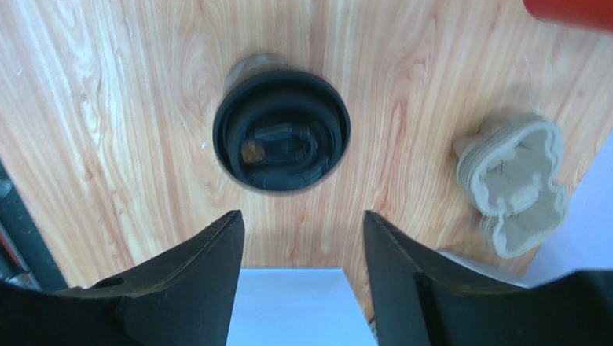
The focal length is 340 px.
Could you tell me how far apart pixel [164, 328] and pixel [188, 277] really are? 1.4 cm
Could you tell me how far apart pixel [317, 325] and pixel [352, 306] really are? 6.1 cm
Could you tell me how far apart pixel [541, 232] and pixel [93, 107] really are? 53.0 cm
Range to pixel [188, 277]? 7.6 cm
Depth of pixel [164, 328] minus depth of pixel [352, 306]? -35.2 cm
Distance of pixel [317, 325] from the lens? 37.3 cm
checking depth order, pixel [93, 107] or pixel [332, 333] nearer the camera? Pixel [93, 107]
